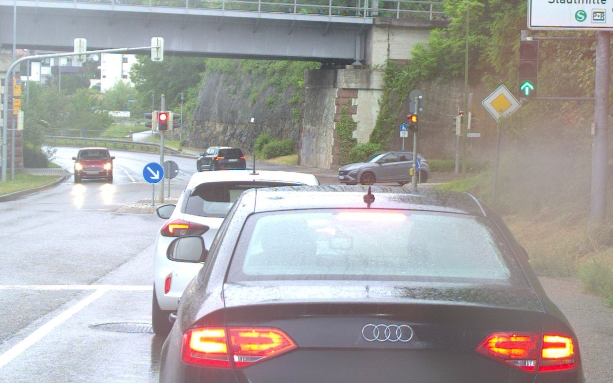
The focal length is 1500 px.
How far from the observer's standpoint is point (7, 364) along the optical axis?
11.1 meters

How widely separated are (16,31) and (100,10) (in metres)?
4.46

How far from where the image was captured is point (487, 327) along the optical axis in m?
5.52

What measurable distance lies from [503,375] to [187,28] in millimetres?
74792

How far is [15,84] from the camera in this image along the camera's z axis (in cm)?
7670

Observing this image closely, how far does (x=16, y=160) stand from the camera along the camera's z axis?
76.9 m

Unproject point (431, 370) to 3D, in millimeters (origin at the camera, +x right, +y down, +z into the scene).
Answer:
(460, 656, 5556)

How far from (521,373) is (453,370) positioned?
26cm

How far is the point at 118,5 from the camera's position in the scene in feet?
253

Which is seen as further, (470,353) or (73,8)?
(73,8)

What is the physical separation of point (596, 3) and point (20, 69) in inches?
2314

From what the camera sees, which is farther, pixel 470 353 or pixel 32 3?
pixel 32 3

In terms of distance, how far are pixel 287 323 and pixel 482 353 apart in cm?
73

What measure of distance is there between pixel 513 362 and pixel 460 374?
22cm

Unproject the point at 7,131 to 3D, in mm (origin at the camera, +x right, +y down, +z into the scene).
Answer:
(-15283, -3028, 76665)

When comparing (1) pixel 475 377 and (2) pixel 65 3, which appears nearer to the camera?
(1) pixel 475 377

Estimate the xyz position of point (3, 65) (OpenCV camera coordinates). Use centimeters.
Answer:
(-1543, -639, 7645)

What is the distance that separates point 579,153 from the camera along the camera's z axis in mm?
26754

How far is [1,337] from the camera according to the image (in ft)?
41.5

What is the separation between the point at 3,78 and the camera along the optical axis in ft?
251

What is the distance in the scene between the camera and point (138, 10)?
78.5m
